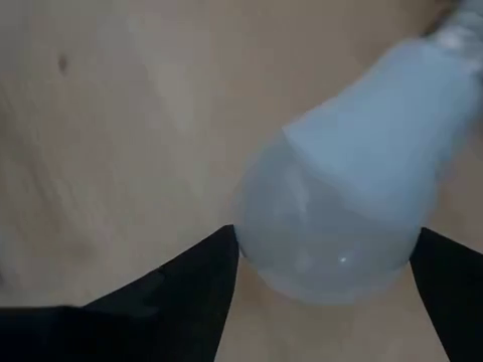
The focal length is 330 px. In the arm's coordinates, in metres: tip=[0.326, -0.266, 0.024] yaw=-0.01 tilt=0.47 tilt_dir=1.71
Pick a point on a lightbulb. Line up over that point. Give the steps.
Lightbulb: at (340, 201)
Where the gripper would land: (321, 235)
Gap right in the image ≈ 0.007 m
Gap up in the image ≈ 0.013 m
Image right, in the arm's axes = (cos(yaw), sin(yaw)) = (cos(-0.01), sin(-0.01)) = (1.000, -0.010)
Image up, in the arm's axes = (-sin(yaw), cos(yaw)) = (0.010, 1.000)
Move = gap right * image right + gap up * image up = 0.007 * (1.000, -0.010) + 0.013 * (0.010, 1.000) = (0.007, 0.013) m
Goal = tip + move = (0.326, -0.266) + (0.007, 0.013) = (0.333, -0.253) m
Distance to move = sqrt(0.007^2 + 0.013^2) = 0.015 m
Lined up before the move (within 0.02 m)? 0.015 < 0.02, so yes
